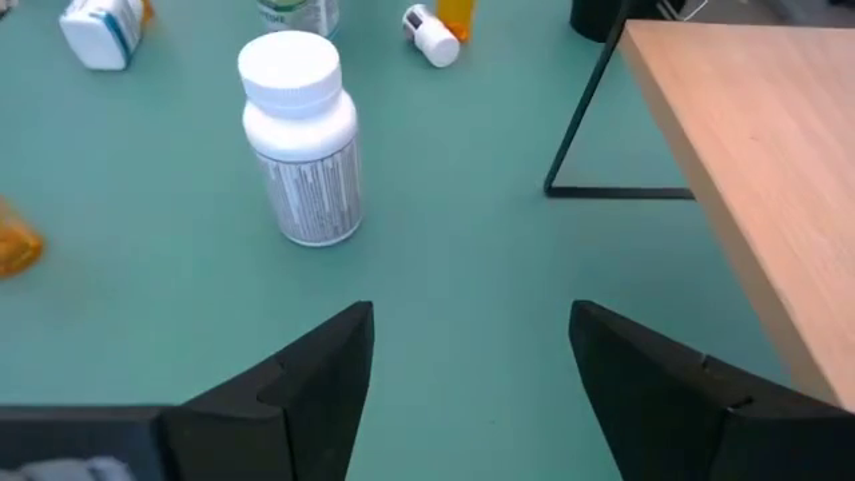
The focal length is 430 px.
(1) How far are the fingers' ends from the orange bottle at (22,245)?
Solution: Approx. 32.3 cm.
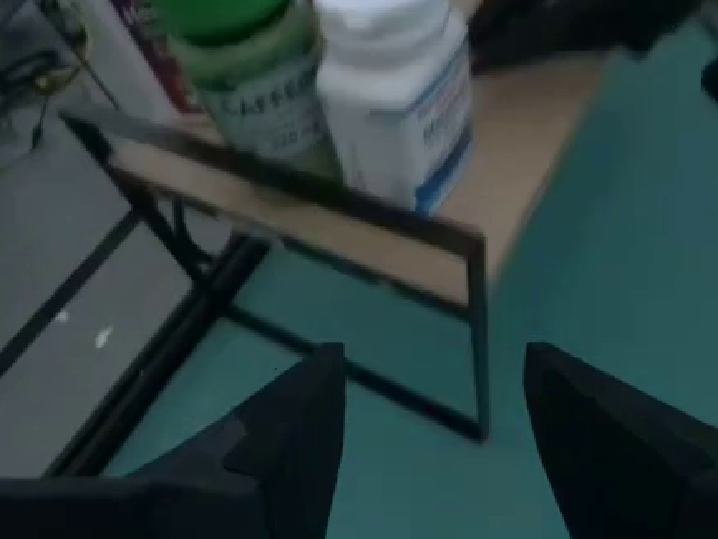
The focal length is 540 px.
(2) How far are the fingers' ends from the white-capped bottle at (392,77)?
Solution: Approx. 9.1 cm.
